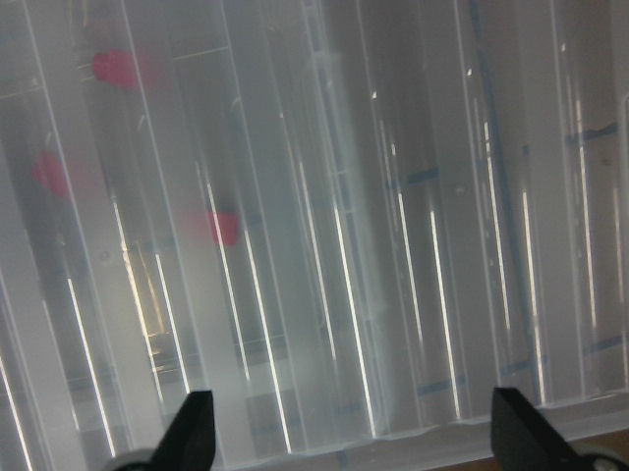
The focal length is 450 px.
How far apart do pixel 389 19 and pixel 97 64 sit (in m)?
0.194

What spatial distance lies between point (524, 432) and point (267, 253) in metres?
0.224

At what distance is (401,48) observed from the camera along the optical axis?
0.992ft

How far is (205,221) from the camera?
316 millimetres

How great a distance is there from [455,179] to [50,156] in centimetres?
27.7

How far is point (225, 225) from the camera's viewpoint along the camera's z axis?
317 millimetres

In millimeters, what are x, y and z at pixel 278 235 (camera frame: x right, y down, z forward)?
(-29, 2, 320)

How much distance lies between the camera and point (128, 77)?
0.299 meters

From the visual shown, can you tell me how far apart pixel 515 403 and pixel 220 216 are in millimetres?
231

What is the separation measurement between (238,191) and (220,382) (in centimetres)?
14.2

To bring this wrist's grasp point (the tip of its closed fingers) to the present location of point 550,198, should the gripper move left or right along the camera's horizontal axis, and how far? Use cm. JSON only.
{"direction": "right", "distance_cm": 15.2}

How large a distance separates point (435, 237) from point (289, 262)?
0.106 meters

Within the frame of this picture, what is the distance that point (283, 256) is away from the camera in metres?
0.322

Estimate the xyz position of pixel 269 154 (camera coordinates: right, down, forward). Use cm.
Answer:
(-3.5, -5.3, 31.1)

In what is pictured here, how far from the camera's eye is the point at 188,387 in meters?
0.335

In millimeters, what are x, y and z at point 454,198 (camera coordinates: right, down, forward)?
(94, -24, 319)

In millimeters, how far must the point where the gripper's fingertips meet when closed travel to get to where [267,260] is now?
174

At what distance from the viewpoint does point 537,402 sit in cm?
34.4

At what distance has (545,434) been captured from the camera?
11.5 cm

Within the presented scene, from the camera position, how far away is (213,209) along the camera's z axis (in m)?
0.315
